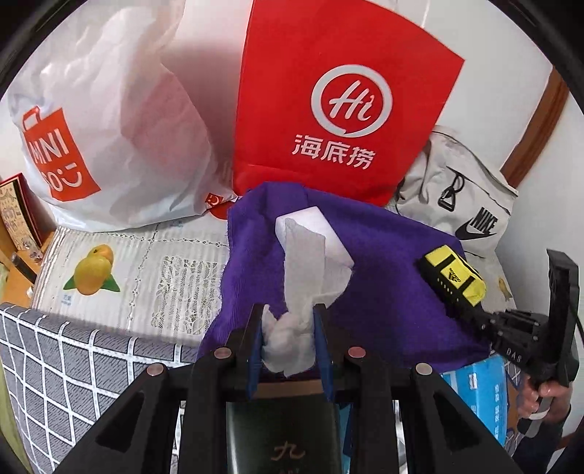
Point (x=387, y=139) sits 21.4 cm from the camera.
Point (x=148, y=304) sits 18.3 cm from the camera.
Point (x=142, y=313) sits 17.6 cm from the camera.
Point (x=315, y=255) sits 13.5 cm from the camera.
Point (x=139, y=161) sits 14.0 cm from the camera.
